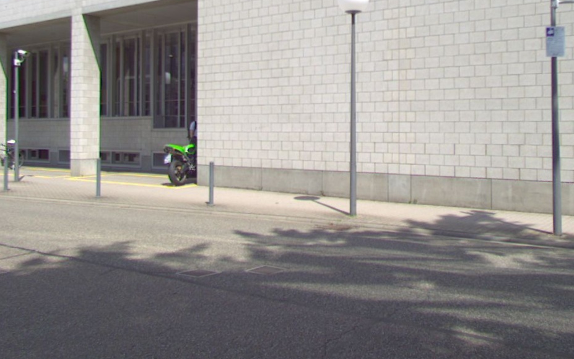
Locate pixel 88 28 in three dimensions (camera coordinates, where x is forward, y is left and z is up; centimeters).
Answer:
(1841, 591, 440)

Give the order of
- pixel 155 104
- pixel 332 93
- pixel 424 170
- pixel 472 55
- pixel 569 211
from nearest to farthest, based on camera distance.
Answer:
pixel 569 211
pixel 472 55
pixel 424 170
pixel 332 93
pixel 155 104

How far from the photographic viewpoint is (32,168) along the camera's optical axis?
21.0 meters

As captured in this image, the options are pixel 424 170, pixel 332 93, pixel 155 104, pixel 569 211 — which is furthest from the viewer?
pixel 155 104

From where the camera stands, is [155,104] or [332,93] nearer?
[332,93]

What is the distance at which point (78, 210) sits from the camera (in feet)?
36.9

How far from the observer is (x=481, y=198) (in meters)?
11.1

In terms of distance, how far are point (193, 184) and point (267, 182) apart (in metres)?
1.96

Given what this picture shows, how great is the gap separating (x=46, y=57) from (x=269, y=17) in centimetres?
1495

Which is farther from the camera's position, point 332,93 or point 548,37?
point 332,93

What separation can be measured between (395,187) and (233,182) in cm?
433

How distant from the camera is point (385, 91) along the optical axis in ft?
39.7

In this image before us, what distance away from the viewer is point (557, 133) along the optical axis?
8.33 m

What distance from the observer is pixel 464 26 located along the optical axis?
36.0 ft

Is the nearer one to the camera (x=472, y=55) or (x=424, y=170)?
(x=472, y=55)

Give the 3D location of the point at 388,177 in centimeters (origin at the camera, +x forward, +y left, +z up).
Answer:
(1217, -201, 4)

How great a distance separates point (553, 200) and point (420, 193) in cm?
244

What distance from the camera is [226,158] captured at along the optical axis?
1488 cm

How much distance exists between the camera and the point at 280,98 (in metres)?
13.7

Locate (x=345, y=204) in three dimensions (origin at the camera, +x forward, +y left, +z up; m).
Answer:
(11.22, -1.07, -0.43)

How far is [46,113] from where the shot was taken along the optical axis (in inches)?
983

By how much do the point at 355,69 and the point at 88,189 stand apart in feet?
23.9

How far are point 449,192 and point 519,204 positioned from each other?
1.29 meters
